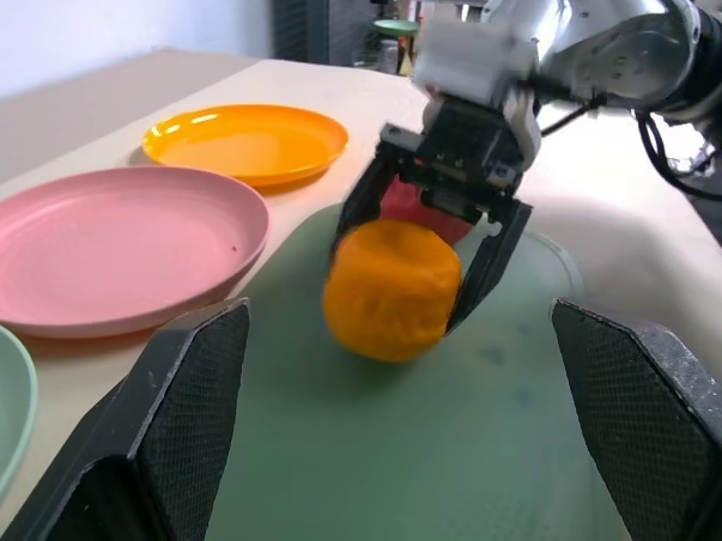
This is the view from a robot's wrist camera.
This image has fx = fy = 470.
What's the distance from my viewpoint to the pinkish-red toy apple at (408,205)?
approx. 0.289 metres
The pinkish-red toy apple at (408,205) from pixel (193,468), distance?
approx. 0.236 metres
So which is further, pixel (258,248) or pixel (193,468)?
pixel (258,248)
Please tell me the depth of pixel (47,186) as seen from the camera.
approx. 0.338 metres
